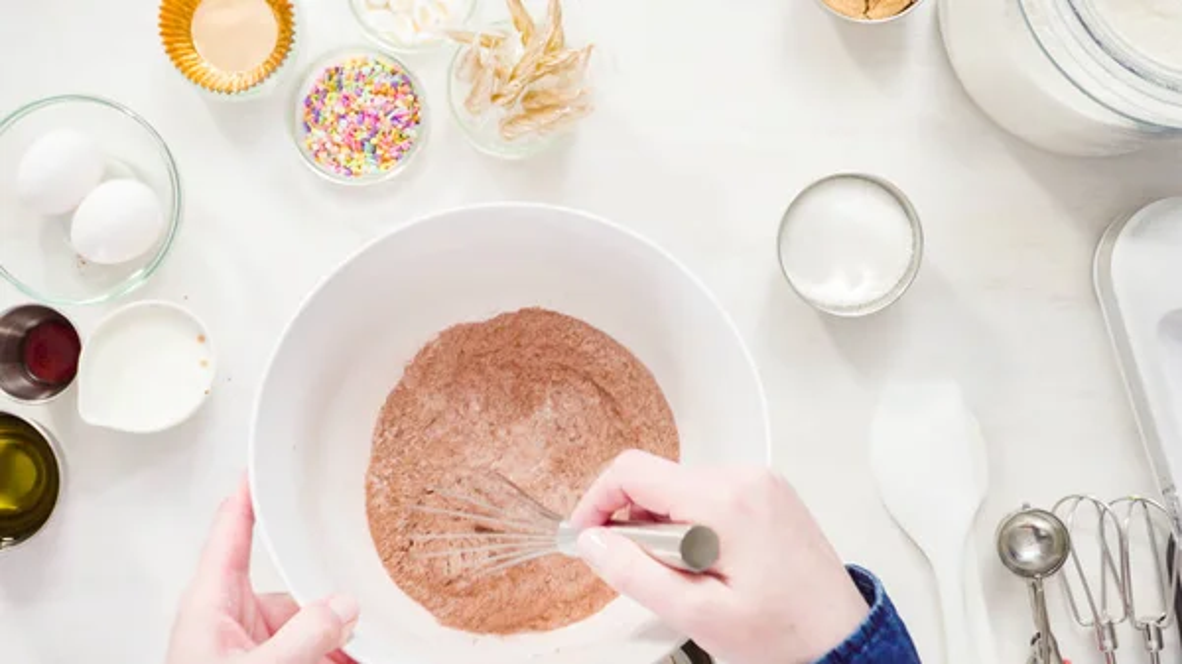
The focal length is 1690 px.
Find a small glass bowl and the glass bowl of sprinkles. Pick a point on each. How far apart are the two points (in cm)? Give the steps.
Small glass bowl: pixel (853, 241), depth ≈ 99.2 cm
Glass bowl of sprinkles: pixel (359, 117), depth ≈ 99.6 cm
Gap in the image plane ≈ 30.0 cm
Depth gap = 99.6 - 99.2 = 0.4 cm
Straight-line distance = √(gap in the image plane² + depth gap²) = √(30.0² + 0.4²) = 30.0 cm
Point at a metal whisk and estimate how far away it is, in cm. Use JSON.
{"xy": [538, 529], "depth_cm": 92.6}
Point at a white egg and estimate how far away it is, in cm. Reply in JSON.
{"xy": [117, 221], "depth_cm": 96.0}
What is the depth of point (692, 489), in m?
0.83
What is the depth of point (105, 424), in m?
0.97
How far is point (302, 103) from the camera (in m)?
0.99
